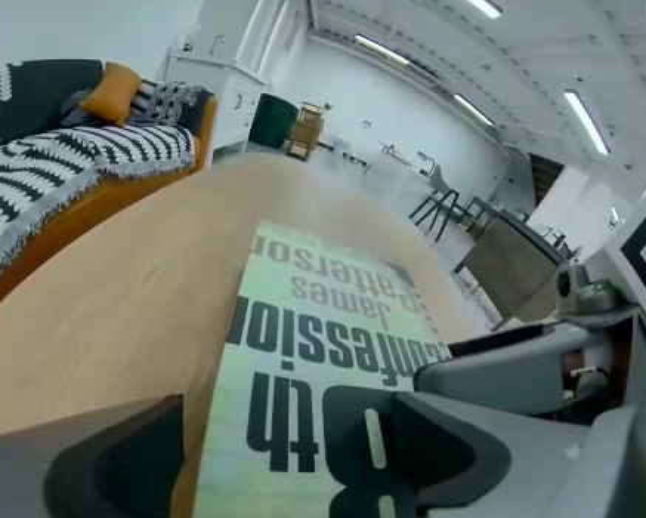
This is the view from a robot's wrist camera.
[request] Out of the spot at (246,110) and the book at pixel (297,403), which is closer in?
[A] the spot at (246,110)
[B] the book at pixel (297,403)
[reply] B
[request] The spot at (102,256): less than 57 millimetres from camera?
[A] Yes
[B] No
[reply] B
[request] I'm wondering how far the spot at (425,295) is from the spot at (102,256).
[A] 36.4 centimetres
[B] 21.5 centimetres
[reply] A
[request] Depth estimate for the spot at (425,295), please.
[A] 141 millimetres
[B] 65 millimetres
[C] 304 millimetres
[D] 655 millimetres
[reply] C
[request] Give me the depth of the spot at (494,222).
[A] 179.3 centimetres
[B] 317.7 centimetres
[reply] A
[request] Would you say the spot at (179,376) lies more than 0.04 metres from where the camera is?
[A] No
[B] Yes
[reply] B
